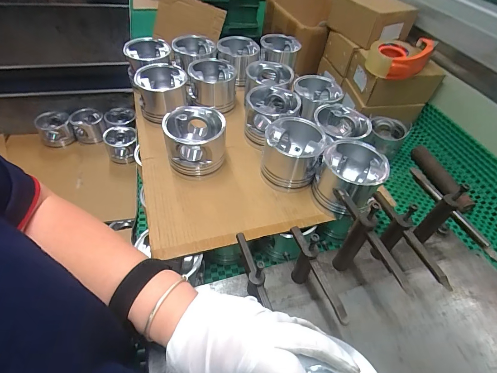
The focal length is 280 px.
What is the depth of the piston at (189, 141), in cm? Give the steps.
Edges: (193, 106), (193, 176)
Actual span ≈ 13.8 cm
Span in the image = 176 - 106 = 70 px
Depth = focal length · actual span / span in the image = 280 · 13.8 / 70 = 55.2 cm
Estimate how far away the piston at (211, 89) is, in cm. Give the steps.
Edges: (220, 59), (221, 112)
Actual span ≈ 13.0 cm
Span in the image = √((221 - 220)² + (112 - 59)²) = 53 px
Depth = focal length · actual span / span in the image = 280 · 13.0 / 53 = 68.7 cm
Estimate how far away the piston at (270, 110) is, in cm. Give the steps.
Edges: (261, 85), (261, 148)
Actual span ≈ 13.7 cm
Span in the image = 148 - 85 = 63 px
Depth = focal length · actual span / span in the image = 280 · 13.7 / 63 = 60.9 cm
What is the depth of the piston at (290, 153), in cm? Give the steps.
Edges: (293, 116), (293, 189)
Actual span ≈ 14.0 cm
Span in the image = 189 - 116 = 73 px
Depth = focal length · actual span / span in the image = 280 · 14.0 / 73 = 53.7 cm
